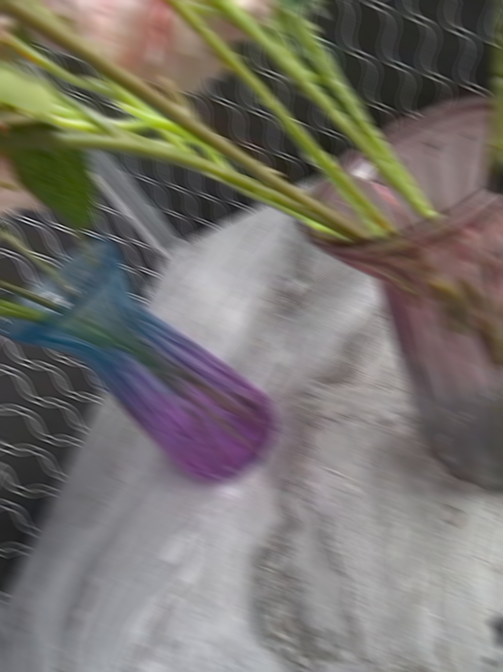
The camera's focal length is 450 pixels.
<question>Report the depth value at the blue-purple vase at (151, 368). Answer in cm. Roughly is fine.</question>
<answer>36 centimetres</answer>
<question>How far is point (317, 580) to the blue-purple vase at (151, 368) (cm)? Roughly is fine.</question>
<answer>20 centimetres</answer>
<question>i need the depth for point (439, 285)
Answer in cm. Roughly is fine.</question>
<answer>20 centimetres</answer>
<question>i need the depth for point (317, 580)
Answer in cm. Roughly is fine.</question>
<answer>31 centimetres</answer>
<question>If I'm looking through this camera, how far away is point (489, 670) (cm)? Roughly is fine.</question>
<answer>22 centimetres</answer>
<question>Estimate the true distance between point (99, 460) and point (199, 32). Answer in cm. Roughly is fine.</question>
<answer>51 centimetres</answer>
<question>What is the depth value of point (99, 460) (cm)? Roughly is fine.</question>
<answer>57 centimetres</answer>
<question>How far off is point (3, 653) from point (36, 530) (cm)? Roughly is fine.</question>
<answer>14 centimetres</answer>
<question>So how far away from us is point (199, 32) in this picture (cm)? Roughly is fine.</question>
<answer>17 centimetres</answer>
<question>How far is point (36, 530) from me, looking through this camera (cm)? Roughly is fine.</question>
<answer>54 centimetres</answer>
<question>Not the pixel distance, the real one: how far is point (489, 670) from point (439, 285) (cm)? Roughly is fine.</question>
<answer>21 centimetres</answer>
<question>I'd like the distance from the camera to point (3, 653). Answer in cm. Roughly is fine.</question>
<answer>42 centimetres</answer>
